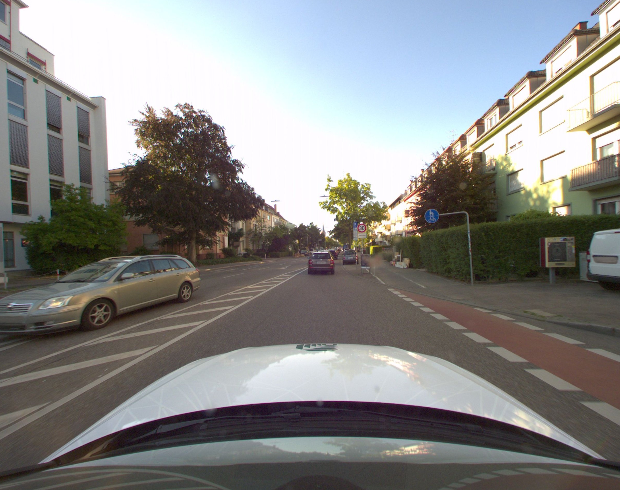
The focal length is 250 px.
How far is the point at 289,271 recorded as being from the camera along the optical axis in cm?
1832

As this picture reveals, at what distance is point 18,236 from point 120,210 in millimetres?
8500

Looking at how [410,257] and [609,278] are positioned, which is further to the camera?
[410,257]

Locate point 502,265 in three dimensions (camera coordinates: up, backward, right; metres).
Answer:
(-0.83, -9.96, 7.70)

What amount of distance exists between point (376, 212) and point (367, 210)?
941 mm

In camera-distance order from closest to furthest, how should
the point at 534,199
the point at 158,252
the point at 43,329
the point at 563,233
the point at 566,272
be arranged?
the point at 43,329
the point at 563,233
the point at 566,272
the point at 534,199
the point at 158,252

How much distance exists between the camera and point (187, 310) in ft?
21.8

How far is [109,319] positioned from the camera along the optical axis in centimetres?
542

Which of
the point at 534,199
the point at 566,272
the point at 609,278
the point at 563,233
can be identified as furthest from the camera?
the point at 534,199

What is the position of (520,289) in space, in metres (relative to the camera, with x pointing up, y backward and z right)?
(-1.48, -8.38, 7.13)

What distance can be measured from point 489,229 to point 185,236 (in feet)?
96.5

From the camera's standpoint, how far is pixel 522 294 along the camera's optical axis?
7.55 meters

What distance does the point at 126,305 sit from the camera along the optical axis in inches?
230

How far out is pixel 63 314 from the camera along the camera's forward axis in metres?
4.67

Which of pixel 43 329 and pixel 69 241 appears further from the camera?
pixel 69 241

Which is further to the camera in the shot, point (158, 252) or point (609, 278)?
point (158, 252)

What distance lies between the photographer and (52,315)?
4.61 meters

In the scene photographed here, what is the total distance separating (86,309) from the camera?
5.01 m

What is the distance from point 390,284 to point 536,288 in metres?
5.01

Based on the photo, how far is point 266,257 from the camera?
53.4 m

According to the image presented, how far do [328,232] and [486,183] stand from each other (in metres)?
61.3

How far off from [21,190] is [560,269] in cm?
3845

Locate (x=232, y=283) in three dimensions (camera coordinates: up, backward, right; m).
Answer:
(-1.89, -12.52, -3.88)
